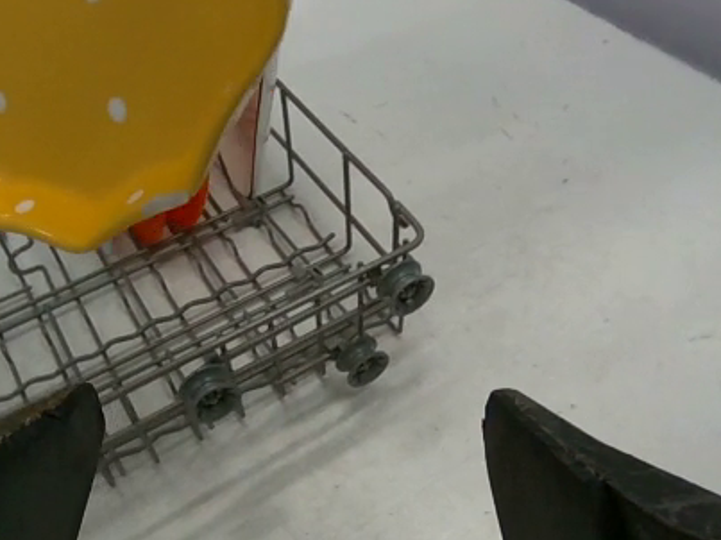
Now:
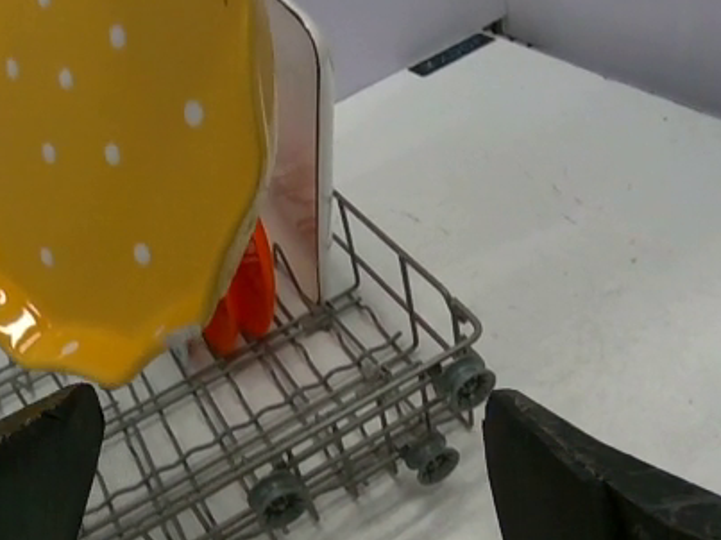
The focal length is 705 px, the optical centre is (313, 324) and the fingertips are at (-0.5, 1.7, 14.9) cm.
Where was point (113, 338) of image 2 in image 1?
[78, 201]
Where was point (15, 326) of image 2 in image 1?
out of view
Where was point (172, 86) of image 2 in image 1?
out of view
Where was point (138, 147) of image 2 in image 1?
out of view
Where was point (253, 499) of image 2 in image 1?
[184, 393]
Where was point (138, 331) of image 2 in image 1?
[109, 195]
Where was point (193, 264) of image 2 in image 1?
[181, 127]
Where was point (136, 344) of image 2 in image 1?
[106, 209]
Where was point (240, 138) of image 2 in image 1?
out of view
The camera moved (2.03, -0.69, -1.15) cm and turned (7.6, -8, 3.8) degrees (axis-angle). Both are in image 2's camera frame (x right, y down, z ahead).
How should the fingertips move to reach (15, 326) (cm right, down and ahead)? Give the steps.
In image 1: out of view, so can't triangulate
Estimated depth ≈ 27.5 cm
Right of the camera = (x - centre x) · depth / focal length = (15 - 313) · 27.5 / 705 = -11.6 cm
Down from the camera = (y - centre y) · depth / focal length = (326 - 324) · 27.5 / 705 = 0.1 cm
Offset = (right, down, depth) - fingertips = (-11.6, 0.1, 27.5) - (-0.5, 1.7, 14.9) = (-11.1, -1.6, 12.6) cm
Between the fingers? no
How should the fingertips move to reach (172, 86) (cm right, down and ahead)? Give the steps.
In image 1: out of view, so can't triangulate
Estimated depth ≈ 20.8 cm
Right of the camera = (x - centre x) · depth / focal length = (172 - 313) · 20.8 / 705 = -4.2 cm
Down from the camera = (y - centre y) · depth / focal length = (86 - 324) · 20.8 / 705 = -7.0 cm
Offset = (right, down, depth) - fingertips = (-4.2, -7.0, 20.8) - (-0.5, 1.7, 14.9) = (-3.7, -8.7, 5.9) cm
Between the fingers? no
